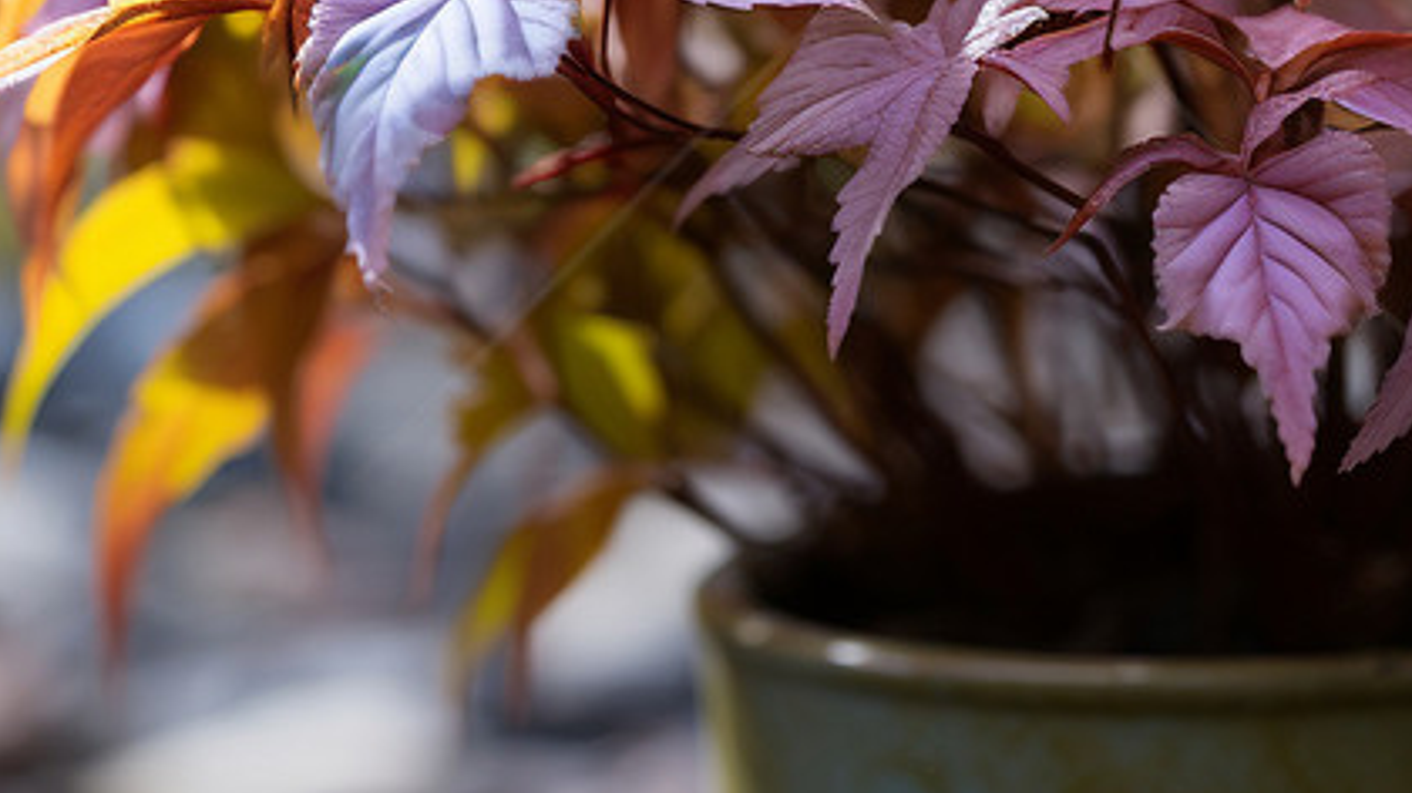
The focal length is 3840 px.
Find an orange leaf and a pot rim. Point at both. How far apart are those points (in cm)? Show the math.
Orange leaf: at (210, 401), depth ≈ 72.2 cm
Pot rim: at (1302, 680), depth ≈ 63.3 cm
Offset in the image plane ≈ 20.0 cm
Depth offset = 72.2 - 63.3 = 8.9 cm
Distance = √(offset in the image plane² + depth offset²) = √(20.0² + 8.9²) = 21.9 cm
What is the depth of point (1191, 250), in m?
0.569
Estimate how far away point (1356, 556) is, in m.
0.691
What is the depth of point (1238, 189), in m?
0.580
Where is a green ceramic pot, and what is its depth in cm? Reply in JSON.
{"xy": [1346, 727], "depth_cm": 63.5}
